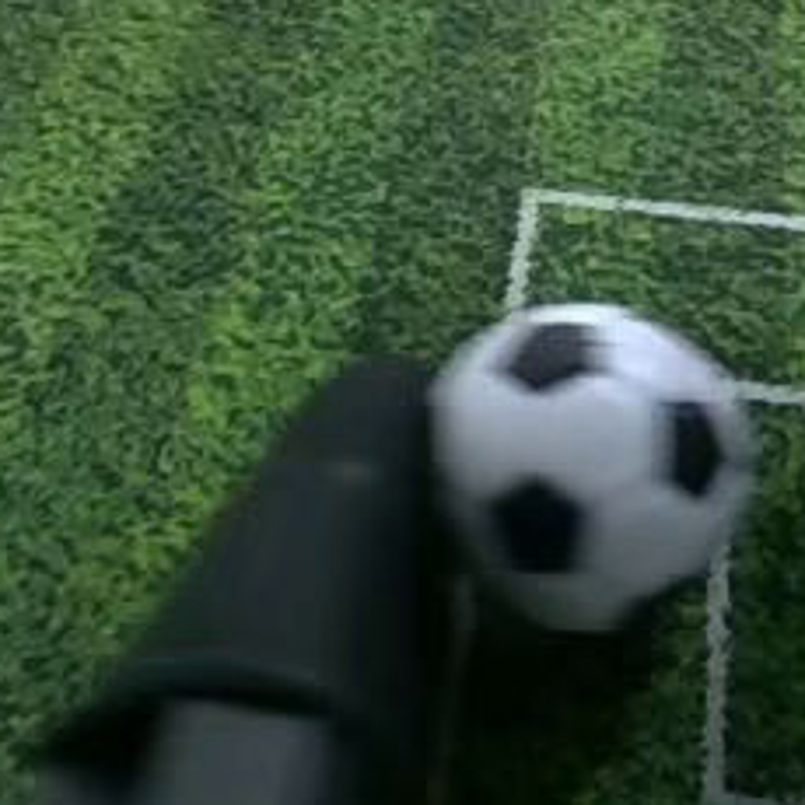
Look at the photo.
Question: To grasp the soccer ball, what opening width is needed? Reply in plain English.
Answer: Width-wise, the soccer ball comes in at 0.8 inches.

